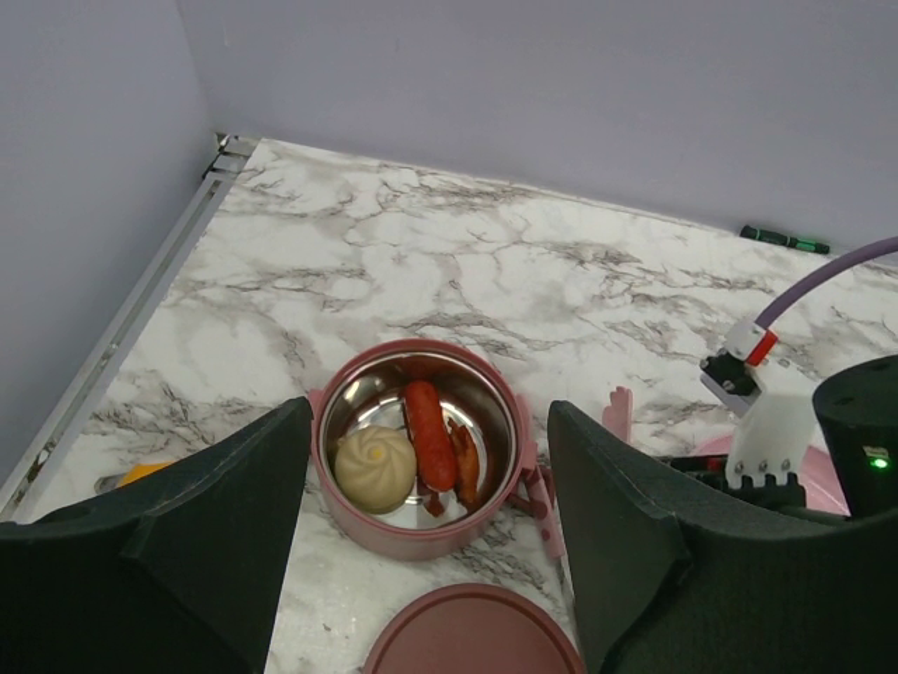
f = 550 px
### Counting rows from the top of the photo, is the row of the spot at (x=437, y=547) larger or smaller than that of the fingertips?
Larger.

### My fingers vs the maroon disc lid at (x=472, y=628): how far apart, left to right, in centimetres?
Right by 1.9 cm.

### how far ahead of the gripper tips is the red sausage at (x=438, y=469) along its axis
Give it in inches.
~3.9 in.

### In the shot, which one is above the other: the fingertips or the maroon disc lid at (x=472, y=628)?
The fingertips.

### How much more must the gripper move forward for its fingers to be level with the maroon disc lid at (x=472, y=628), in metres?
~0.007 m.

